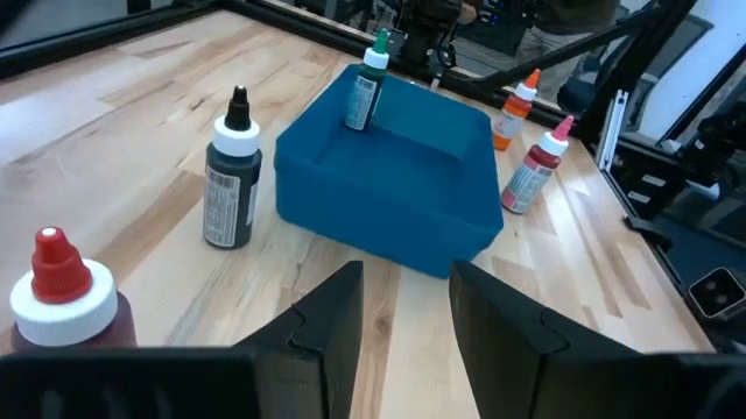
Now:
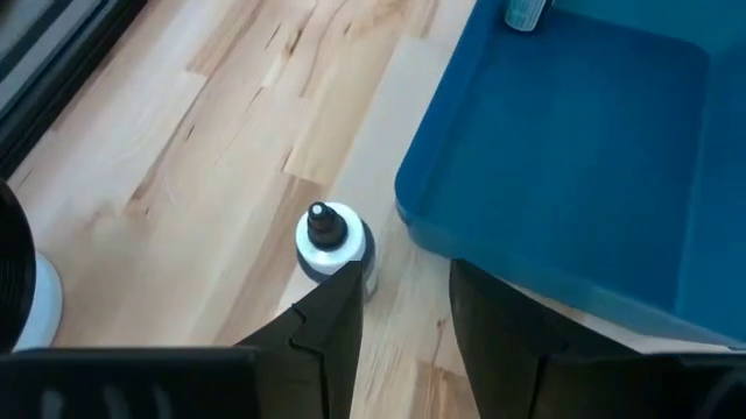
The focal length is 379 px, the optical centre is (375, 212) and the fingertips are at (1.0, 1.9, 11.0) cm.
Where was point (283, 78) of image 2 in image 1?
[185, 120]
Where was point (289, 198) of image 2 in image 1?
[180, 182]
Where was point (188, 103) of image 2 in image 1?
[93, 117]
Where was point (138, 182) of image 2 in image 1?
[25, 153]
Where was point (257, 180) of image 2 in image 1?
[151, 169]
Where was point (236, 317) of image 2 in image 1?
[114, 247]
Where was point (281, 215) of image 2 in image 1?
[171, 191]
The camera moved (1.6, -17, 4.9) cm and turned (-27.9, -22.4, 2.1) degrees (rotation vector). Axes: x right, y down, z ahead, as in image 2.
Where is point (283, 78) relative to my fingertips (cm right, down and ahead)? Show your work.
Match in image 1: (185, 120)
Lens distortion: small
Corrected for the turn = (185, 120) rotated by (27.9, 22.4, -2.1) degrees = (317, -89)
Disparity in y = -89 − 78 = -167 px
Pixels from centre = -89 − 212 = -301 px
Depth = (focal length × move down − pixels from centre × move ahead) / disparity = (379 × (-17) − (-301) × 4.9) / (-167) = (-6443 − (-1474.9)) / (-167) = -4968.1 / (-167) = 29.7 cm
Right of the camera = (x − centre x) × depth / focal length = (283 − 375) × 29.7 / 379 = -7.2 cm
Down from the camera = (y − centre y) × depth / focal length = (78 − 212) × 29.7 / 379 = -10.5 cm
Offset = (right, down, depth) − fingertips = (-7.2, -10.5, 29.7) − (1.0, 1.9, 11.0) = (-8.2, -12.4, 18.7) cm
Is that point where the fingertips would close? no
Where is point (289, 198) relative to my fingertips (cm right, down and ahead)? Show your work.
Match in image 1: (180, 182)
Lens distortion: small
Corrected for the turn = (180, 182) rotated by (27.9, 22.4, -2.1) degrees = (325, -8)
Disparity in y = -8 − 198 = -206 px
Pixels from centre = -8 − 212 = -220 px
Depth = (focal length × move down − pixels from centre × move ahead) / disparity = (379 × (-17) − (-220) × 4.9) / (-206) = (-6443 − (-1078)) / (-206) = -5365 / (-206) = 26.0 cm
Right of the camera = (x − centre x) × depth / focal length = (289 − 375) × 26.0 / 379 = -5.9 cm
Down from the camera = (y − centre y) × depth / focal length = (198 − 212) × 26.0 / 379 = -1.0 cm
Offset = (right, down, depth) − fingertips = (-5.9, -1.0, 26.0) − (1.0, 1.9, 11.0) = (-6.9, -2.9, 15.0) cm
Is that point where the fingertips would close? no
